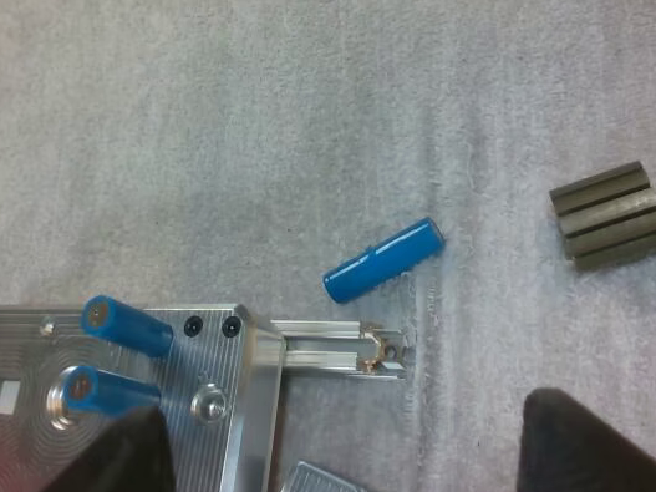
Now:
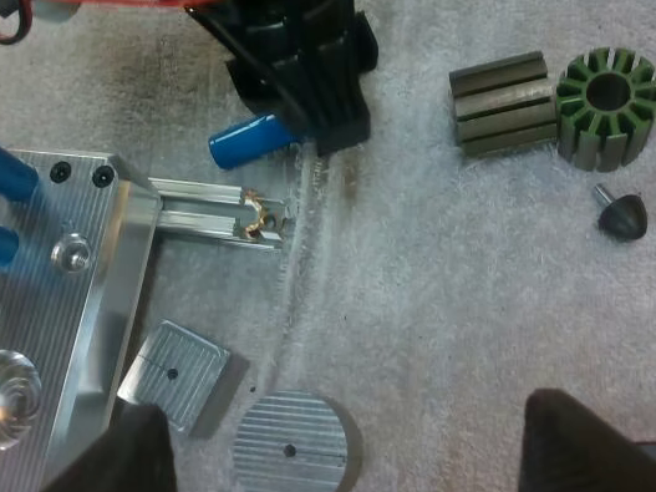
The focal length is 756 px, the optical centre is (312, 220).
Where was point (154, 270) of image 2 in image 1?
[285, 409]
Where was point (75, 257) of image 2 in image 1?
[212, 406]
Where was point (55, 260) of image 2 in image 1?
[194, 412]
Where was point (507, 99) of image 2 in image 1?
[612, 212]
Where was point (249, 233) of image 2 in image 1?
[371, 366]
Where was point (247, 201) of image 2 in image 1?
[366, 334]
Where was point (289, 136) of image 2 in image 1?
[399, 265]
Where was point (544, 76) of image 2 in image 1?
[647, 186]
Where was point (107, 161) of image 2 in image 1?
[234, 311]
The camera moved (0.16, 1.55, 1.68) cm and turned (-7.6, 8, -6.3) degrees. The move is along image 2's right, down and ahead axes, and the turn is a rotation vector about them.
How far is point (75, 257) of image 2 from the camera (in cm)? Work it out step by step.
In image 1: (212, 406)
Lens distortion: small
With the camera's turn undone = (212, 406) rotated by (7.6, -8, 6.3) degrees = (91, 289)
Shift in y = 289 - 257 = 32 px
Pixels from centre = 289 - 220 = 69 px
Depth = (focal length * move down - pixels from centre * move ahead) / shift = (756 * 1.55 - 69 * 1.68) / 32 = (1171.8 - 115.92) / 32 = 1055.88 / 32 = 33.0 cm
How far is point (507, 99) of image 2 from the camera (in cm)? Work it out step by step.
In image 1: (612, 212)
Lens distortion: small
With the camera's turn undone = (612, 212) rotated by (7.6, -8, 6.3) degrees = (502, 140)
Shift in y = 140 - 99 = 41 px
Pixels from centre = 140 - 220 = -80 px
Depth = (focal length * move down - pixels from centre * move ahead) / shift = (756 * 1.55 - (-80) * 1.68) / 41 = (1171.8 - (-134.4)) / 41 = 1306.2 / 41 = 31.9 cm
